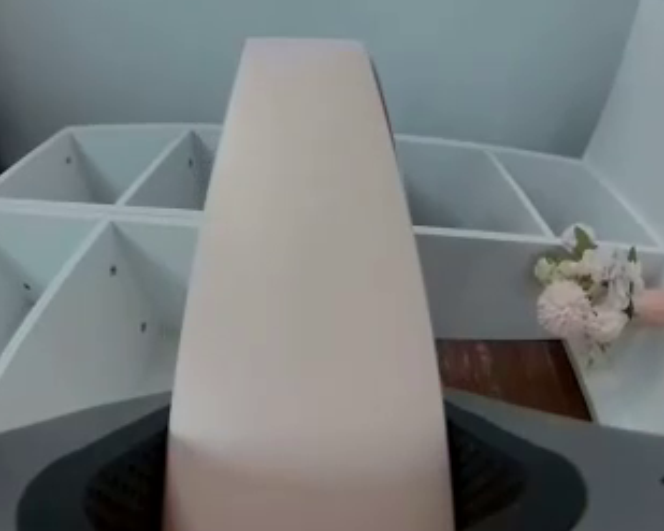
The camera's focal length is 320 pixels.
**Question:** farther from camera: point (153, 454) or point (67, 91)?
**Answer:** It would be point (67, 91).

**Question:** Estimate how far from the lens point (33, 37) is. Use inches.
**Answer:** Roughly 24.7 inches.

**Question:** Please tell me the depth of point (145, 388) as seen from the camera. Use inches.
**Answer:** The camera is 17.6 inches from point (145, 388).

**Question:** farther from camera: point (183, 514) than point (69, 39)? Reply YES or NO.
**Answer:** NO.

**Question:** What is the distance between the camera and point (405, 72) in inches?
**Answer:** Maybe 30.5 inches.

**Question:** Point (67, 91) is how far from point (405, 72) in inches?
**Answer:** 42.0 inches

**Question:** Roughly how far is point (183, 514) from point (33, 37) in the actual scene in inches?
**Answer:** My estimate is 51.2 inches.

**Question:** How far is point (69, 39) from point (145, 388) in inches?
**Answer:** That's roughly 39.9 inches.

